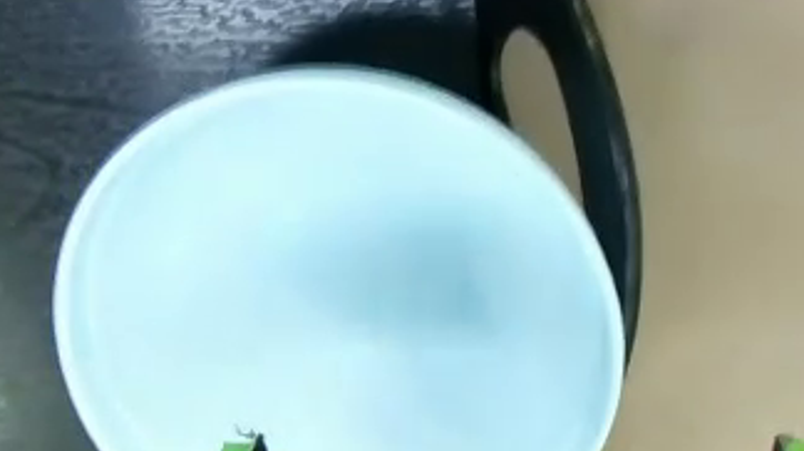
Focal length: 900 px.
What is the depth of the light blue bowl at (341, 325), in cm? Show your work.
True span ≈ 10.9 cm
Opposite edges: (80, 203), (602, 446)
Apparent span = √((602 - 80)² + (446 - 203)²) = 576 px
Distance from the camera = focal length · true span / apparent span = 900 · 10.9 / 576 = 17.0 cm
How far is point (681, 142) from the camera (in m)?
0.207
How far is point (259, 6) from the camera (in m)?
0.195
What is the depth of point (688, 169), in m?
0.210
